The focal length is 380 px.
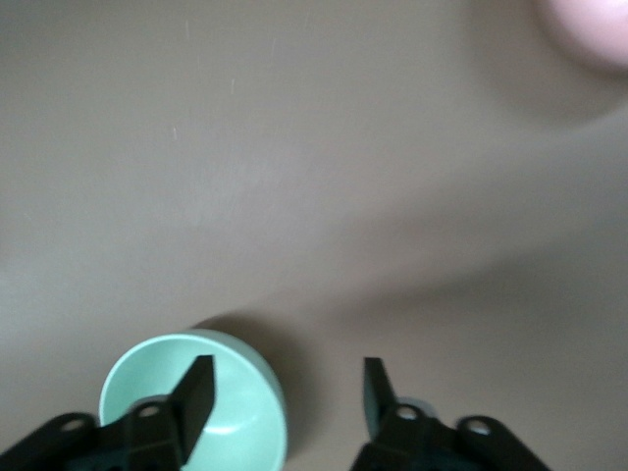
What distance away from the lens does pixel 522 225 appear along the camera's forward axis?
0.27 m

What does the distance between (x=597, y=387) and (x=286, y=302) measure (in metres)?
0.24

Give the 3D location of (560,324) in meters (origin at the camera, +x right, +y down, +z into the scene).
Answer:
(0.176, 0.063, 0.271)

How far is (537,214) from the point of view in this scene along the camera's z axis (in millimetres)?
264

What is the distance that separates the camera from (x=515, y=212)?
0.27 metres

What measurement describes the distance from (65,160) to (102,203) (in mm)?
48

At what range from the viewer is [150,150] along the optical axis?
0.982ft

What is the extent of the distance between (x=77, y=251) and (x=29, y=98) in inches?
5.15

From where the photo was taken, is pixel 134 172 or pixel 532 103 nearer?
pixel 532 103

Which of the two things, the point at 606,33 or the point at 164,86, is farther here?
the point at 164,86

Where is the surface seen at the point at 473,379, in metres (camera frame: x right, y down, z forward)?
(0.118, 0.107, 0.285)

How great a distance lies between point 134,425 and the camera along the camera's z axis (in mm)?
107

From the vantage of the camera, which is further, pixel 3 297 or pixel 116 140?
pixel 3 297

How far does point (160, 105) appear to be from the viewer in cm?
29.4

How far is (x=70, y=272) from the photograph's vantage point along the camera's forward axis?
0.32m

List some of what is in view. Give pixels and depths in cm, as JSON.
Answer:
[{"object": "green bowl", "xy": [241, 413], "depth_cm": 30.0}]

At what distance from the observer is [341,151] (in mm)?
279

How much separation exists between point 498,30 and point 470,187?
0.10m
